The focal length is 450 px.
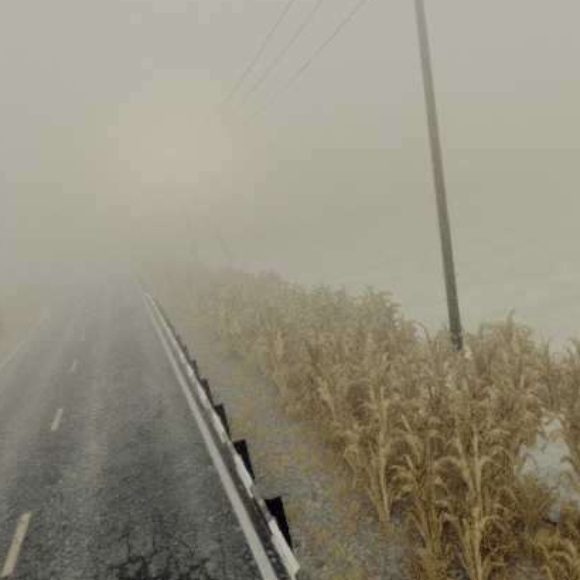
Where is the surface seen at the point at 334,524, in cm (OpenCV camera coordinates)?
(74, 368, 769)

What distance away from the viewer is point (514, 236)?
31787mm

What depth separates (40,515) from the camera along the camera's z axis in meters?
9.46

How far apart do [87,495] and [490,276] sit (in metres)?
19.5

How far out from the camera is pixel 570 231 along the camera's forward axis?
1154 inches

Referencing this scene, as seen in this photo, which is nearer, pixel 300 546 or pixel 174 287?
pixel 300 546

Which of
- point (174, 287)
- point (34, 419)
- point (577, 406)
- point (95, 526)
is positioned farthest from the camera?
point (174, 287)

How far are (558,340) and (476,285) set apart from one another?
8.31 m

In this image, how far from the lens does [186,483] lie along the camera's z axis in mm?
9480

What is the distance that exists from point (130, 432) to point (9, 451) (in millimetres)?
3355

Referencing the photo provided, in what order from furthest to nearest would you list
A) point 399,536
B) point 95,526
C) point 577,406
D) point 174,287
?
point 174,287
point 95,526
point 399,536
point 577,406

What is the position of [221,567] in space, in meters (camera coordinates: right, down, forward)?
(-0.97, 3.98, 7.15)

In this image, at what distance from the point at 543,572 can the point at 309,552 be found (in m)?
3.18

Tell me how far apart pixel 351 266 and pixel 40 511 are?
88.5ft

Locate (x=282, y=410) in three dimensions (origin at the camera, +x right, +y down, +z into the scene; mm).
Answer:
(-164, 2996, 11952)

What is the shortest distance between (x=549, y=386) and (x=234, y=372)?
30.3 ft

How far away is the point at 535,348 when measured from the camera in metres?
8.65

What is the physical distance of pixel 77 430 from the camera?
42.9 ft

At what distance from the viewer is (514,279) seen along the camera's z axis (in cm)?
2084

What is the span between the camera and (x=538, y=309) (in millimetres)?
16217

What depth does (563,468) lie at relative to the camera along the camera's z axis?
804cm

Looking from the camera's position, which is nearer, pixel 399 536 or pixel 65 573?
pixel 399 536

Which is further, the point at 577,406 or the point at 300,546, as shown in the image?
the point at 300,546
